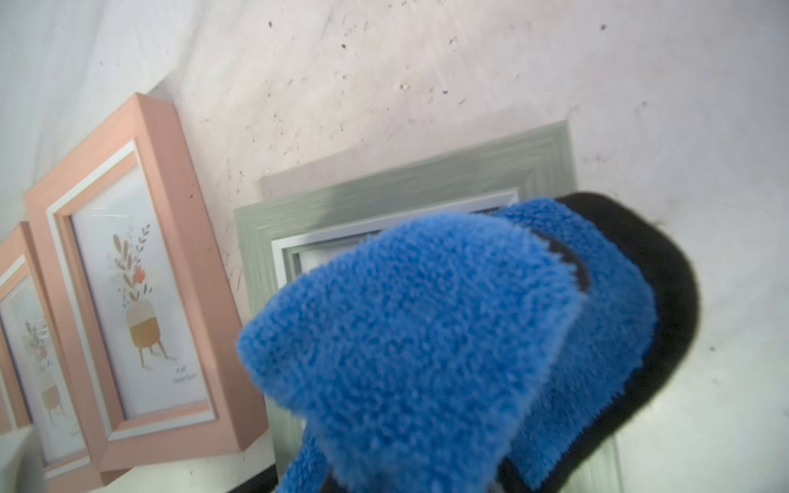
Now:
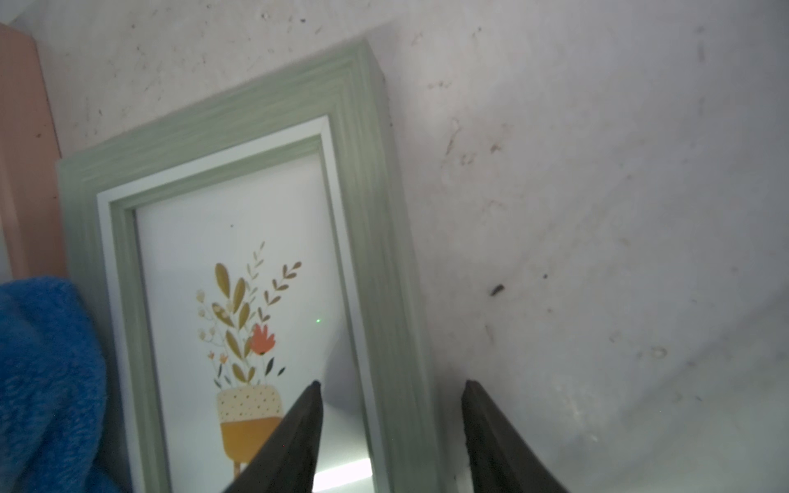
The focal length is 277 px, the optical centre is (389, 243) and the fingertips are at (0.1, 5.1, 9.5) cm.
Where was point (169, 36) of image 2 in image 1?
[307, 104]
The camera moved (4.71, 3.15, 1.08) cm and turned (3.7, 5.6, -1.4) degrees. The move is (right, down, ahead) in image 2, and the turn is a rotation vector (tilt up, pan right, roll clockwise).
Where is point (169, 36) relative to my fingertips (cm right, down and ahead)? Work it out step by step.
Match in image 1: (307, 104)
Lens distortion: small
Without the rotation = (307, 104) rotated by (-3.7, -5.6, 1.4) degrees = (283, 119)
Parallax in x = 283 - 169 = 114 px
Pixels from centre = 283 - 389 = -106 px
Depth = (focal length * move right - pixels from centre * move ahead) / parallax = (277 * 4.71 - (-106) * 1.08) / 114 = (1304.67 - (-114.48)) / 114 = 1419.15 / 114 = 12.4 cm
Right of the camera: about -9.9 cm
Down from the camera: about -8.7 cm
From the fingertips = (right, down, depth) - fingertips = (-9.9, -8.7, 12.4) - (0.1, 5.1, 9.5) = (-10.0, -13.8, 2.9) cm
If I closed now, would that point be between the fingertips? no
